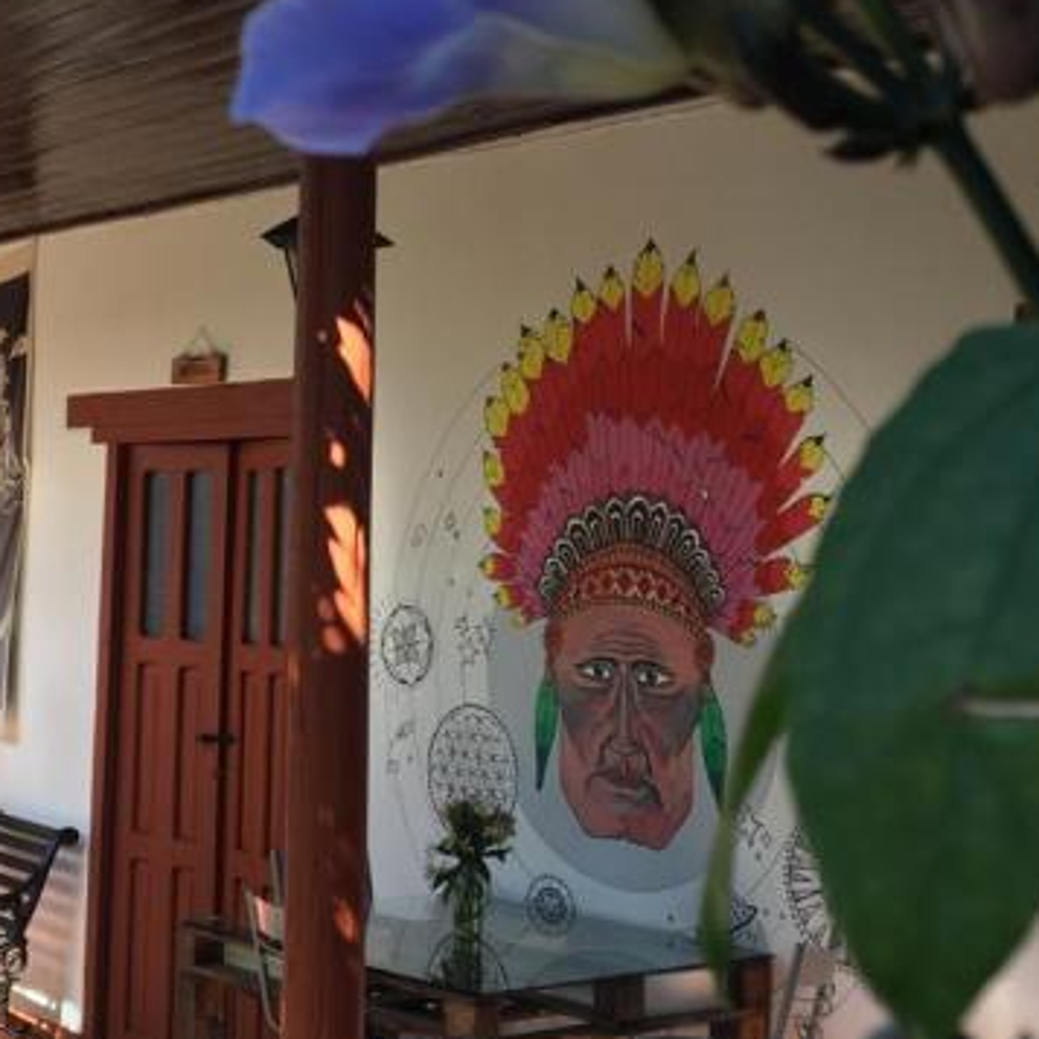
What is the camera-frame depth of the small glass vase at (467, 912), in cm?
503.3
